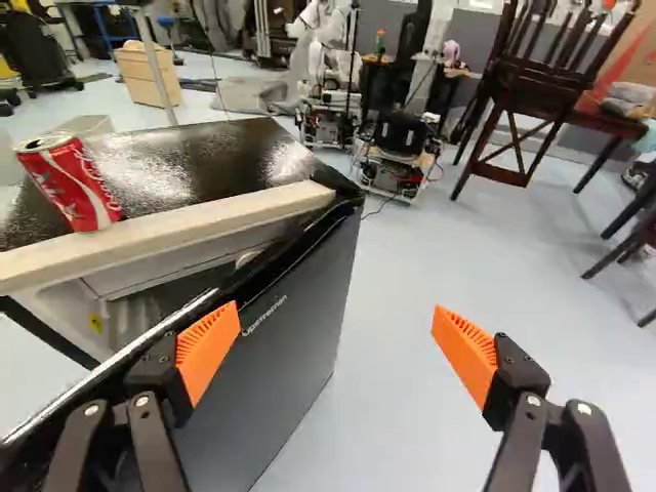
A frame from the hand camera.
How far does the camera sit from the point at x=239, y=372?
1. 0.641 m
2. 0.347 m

2

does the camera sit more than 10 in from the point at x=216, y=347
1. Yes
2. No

2

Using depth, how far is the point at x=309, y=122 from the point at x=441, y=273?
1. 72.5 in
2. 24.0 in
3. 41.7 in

1

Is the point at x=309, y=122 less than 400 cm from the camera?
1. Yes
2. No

1

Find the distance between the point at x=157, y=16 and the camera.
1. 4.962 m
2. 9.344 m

1

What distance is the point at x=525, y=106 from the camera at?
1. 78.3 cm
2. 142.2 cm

2

